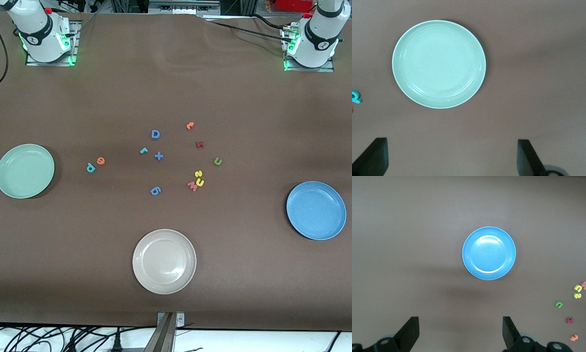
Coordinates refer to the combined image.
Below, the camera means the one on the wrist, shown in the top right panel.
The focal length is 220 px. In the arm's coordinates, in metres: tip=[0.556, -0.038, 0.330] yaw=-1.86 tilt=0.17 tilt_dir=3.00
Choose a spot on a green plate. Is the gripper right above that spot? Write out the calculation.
Green plate: at (439, 64)
Spot straight below the gripper: (458, 49)
Offset right in the image ≈ -0.044 m
Offset up in the image ≈ -0.033 m
Image right, in the arm's axes = (cos(yaw), sin(yaw)) = (cos(-1.86), sin(-1.86)) = (-0.285, -0.958)
Image up, in the arm's axes = (-sin(yaw), cos(yaw)) = (0.958, -0.285)
Move = offset right × image right + offset up × image up = -0.044 × (-0.285, -0.958) + (-0.033) × (0.958, -0.285) = (-0.019, 0.052) m
New position = tip + move = (0.556, -0.038) + (-0.019, 0.052) = (0.537, 0.014) m
Distance to move = √((-0.019)² + 0.052²) = 0.055 m
Lined up (within 0.02 m)? 0.055 ≥ 0.02, so no
